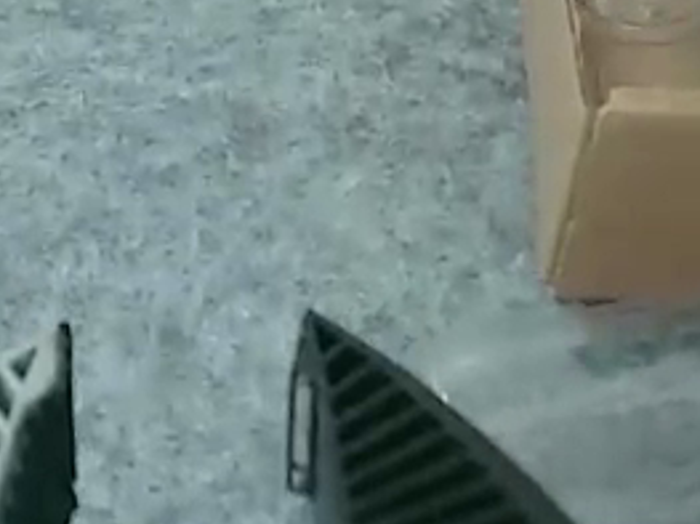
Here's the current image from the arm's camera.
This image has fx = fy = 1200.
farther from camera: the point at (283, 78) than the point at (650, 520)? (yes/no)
Yes
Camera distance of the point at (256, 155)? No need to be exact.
~221 mm
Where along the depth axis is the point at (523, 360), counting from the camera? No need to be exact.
~202 mm
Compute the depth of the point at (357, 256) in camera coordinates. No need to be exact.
~212 mm
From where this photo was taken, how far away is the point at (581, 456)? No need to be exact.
~195 mm
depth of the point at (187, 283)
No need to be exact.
~210 mm
